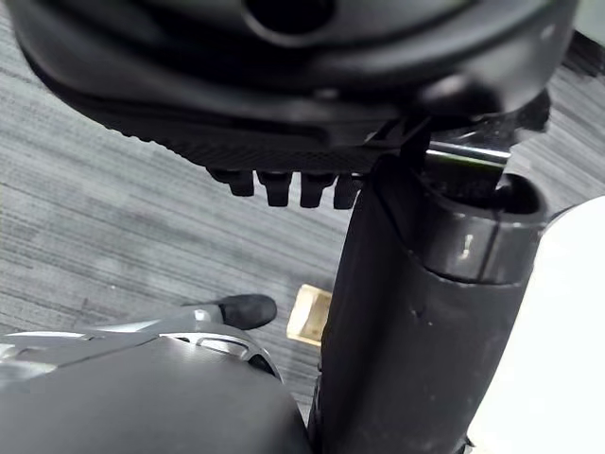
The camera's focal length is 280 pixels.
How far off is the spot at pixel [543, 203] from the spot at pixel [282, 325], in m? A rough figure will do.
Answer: Approximately 0.59 m.
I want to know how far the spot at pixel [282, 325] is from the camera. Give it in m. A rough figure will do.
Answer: It's 0.60 m away.
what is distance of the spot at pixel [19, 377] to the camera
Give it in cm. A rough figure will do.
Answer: The depth is 11 cm.
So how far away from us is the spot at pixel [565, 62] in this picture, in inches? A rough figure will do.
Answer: About 43 in.
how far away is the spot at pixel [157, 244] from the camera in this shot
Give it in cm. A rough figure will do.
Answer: I'd estimate 54 cm.
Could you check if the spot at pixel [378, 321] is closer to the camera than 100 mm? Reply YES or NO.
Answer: YES.
